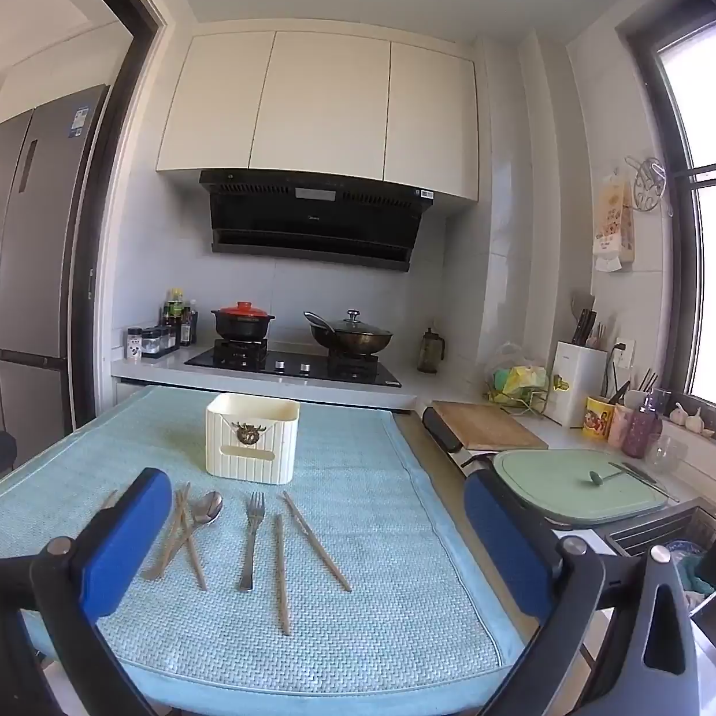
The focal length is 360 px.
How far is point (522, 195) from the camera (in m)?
1.039
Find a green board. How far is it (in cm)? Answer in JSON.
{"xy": [551, 479], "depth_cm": 50.7}
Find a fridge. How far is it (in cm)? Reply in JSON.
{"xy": [44, 185], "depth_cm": 89.7}
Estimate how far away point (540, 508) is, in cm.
42.4
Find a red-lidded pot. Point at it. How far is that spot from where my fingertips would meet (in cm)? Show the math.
Where the fingertips would meet: at (319, 462), depth ≈ 12.9 cm
Red-lidded pot: at (236, 323), depth ≈ 129.2 cm
Ahead = object depth - fingertip depth = 129.2 - 12.9 = 116.3 cm
Right of the fingertips ≈ -29.8 cm
Down from the fingertips ≈ -18.9 cm
Distance = √(ahead² + right² + down²) = √(116.3² + (-29.8)² + (-18.9)²) = 121.5 cm
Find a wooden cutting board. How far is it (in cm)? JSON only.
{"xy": [481, 425], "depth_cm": 78.8}
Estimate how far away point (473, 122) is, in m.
1.092
